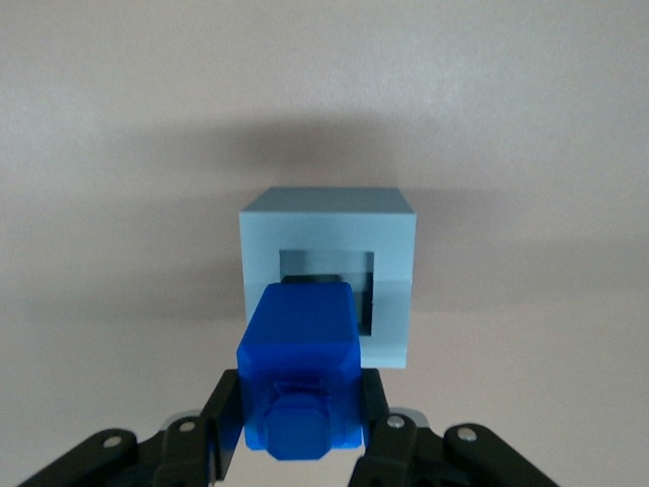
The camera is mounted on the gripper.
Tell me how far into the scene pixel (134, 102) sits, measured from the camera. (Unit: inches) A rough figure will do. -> Pixel (134, 102) appears at a camera distance of 10 inches.
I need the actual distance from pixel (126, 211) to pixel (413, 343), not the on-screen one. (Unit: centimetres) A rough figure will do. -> From pixel (126, 211) to pixel (413, 343) it is 24 centimetres.
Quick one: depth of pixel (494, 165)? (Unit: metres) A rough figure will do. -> Pixel (494, 165) appears at a camera distance of 0.26 metres.
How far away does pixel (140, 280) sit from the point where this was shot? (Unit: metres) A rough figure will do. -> Along the camera's viewing axis, pixel (140, 280) is 0.30 metres out.
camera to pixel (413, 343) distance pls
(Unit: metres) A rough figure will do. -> The z-distance from the camera to pixel (413, 343) is 0.31 metres.
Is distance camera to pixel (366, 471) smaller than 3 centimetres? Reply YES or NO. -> NO.
